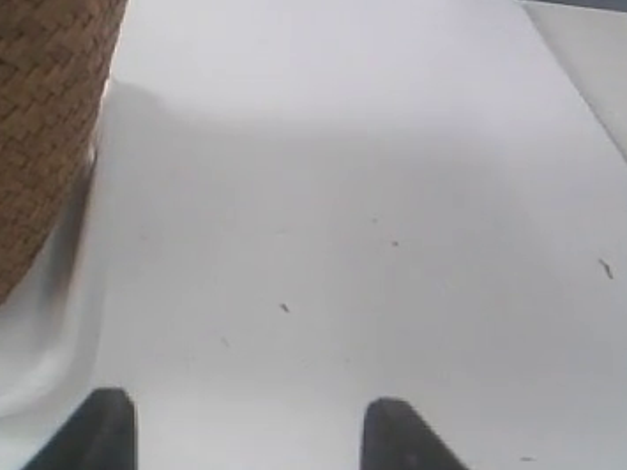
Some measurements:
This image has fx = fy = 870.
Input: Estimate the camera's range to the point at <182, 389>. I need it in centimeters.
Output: 31.1 cm
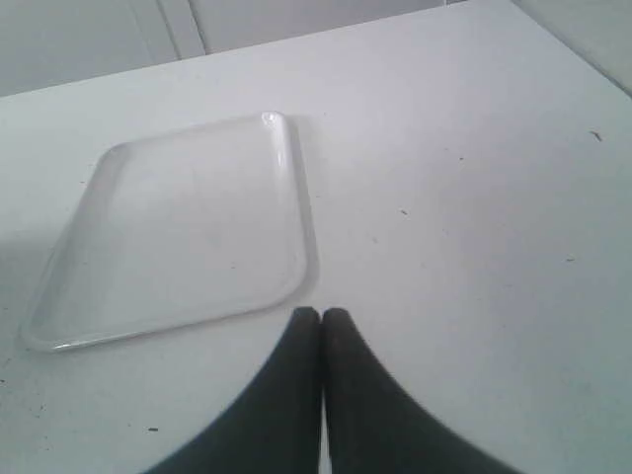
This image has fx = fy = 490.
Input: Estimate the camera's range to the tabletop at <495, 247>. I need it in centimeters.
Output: 30.9 cm
